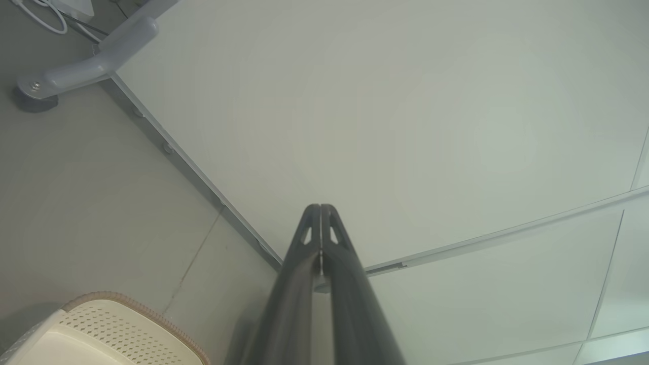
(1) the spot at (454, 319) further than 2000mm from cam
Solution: no
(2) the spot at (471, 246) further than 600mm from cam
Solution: yes
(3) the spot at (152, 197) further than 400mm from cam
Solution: yes
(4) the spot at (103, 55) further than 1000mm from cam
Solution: no
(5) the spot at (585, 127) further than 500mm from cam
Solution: yes
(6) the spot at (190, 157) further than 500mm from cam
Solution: yes
